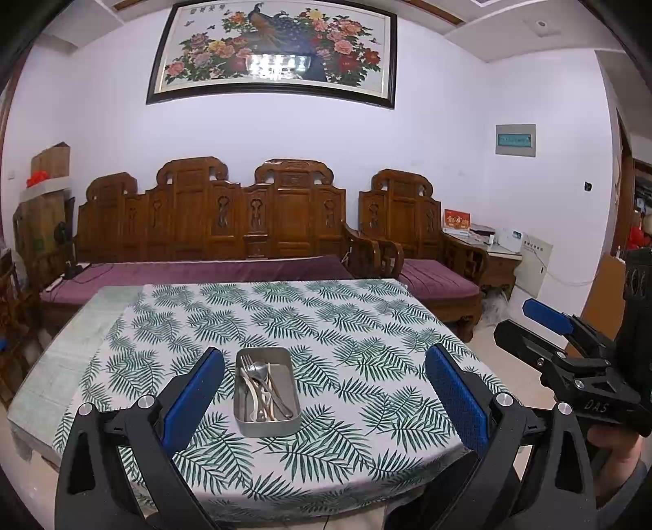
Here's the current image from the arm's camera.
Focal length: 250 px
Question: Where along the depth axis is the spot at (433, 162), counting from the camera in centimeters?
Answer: The z-distance from the camera to the spot at (433, 162) is 172 cm.

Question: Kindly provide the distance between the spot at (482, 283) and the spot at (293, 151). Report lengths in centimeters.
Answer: The real-world distance between the spot at (482, 283) and the spot at (293, 151) is approximately 152 cm.

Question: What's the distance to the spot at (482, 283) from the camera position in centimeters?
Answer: The camera's distance to the spot at (482, 283) comes out to 142 cm.

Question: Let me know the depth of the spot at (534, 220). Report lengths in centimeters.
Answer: The spot at (534, 220) is at a depth of 141 cm.

